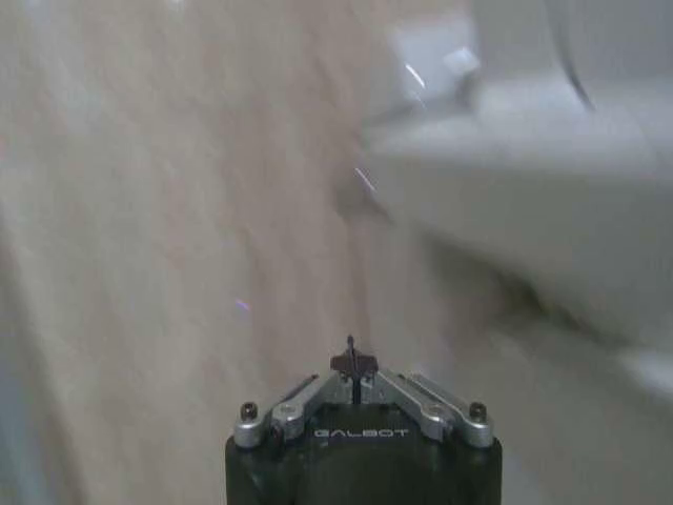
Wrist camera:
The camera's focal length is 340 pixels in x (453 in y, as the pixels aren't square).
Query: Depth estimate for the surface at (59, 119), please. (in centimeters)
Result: ~30.7 cm
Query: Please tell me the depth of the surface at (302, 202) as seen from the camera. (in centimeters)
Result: ~36.9 cm
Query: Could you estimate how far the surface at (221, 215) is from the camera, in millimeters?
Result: ~344 mm
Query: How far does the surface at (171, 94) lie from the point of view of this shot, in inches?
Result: ~13.2 in
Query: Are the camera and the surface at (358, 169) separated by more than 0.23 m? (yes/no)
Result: yes
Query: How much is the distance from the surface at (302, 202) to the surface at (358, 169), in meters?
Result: ~0.072 m
